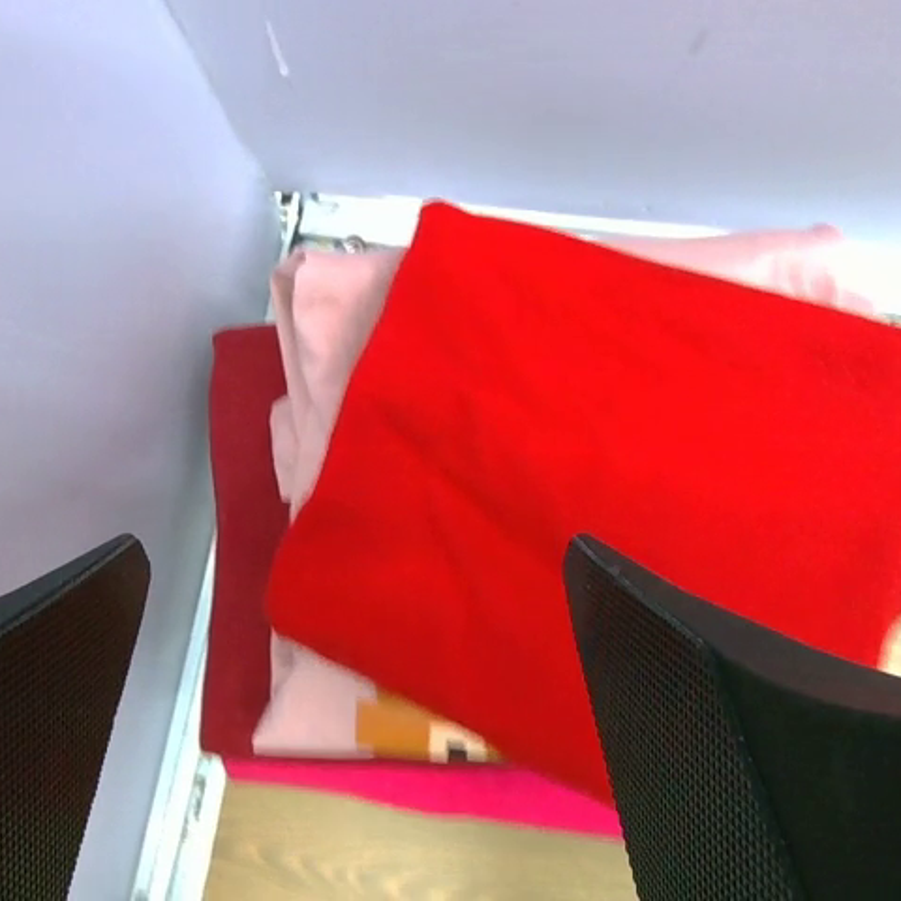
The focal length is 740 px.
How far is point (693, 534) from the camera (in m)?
0.242
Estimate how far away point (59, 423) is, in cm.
27.5
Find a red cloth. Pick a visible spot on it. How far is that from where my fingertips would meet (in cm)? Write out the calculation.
Where the fingertips would meet: at (350, 552), depth ≈ 14.9 cm
Red cloth: at (772, 449), depth ≈ 24.2 cm
Ahead = object depth - fingertip depth = 24.2 - 14.9 = 9.3 cm
Right of the fingertips ≈ 13.5 cm
Down from the fingertips ≈ -2.2 cm
Total distance = √(ahead² + right² + down²) = √(9.3² + 13.5² + (-2.2)²) = 16.5 cm
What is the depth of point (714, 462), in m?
0.243
